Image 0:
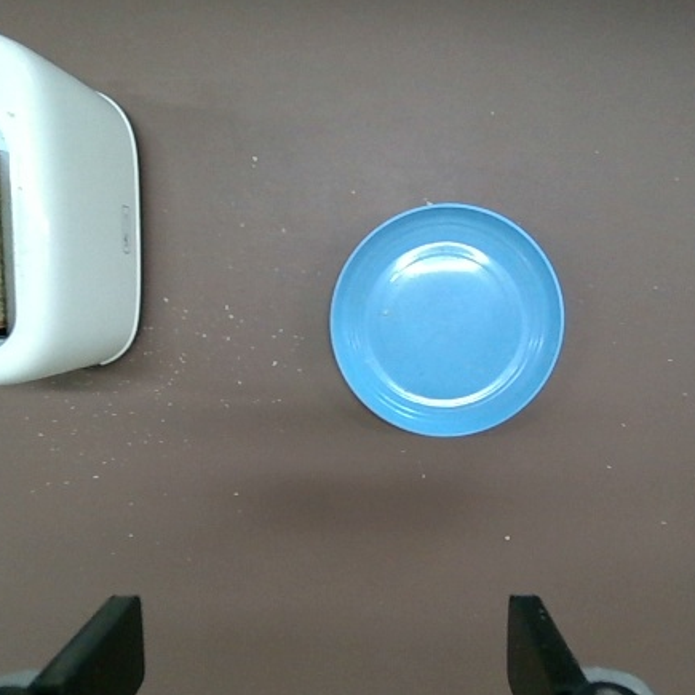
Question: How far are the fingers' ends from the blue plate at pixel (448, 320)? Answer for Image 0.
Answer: 405 millimeters

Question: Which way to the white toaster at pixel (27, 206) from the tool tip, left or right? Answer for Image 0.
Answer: Left

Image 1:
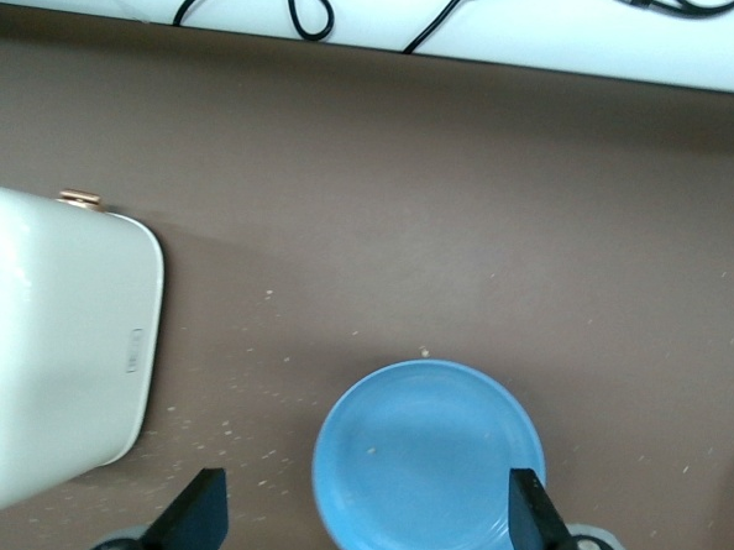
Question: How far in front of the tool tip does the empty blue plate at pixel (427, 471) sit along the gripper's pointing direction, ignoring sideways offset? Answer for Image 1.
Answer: 256 millimeters

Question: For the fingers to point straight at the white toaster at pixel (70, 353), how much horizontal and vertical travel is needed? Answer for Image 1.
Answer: Left: 224 millimeters; up: 7 millimeters

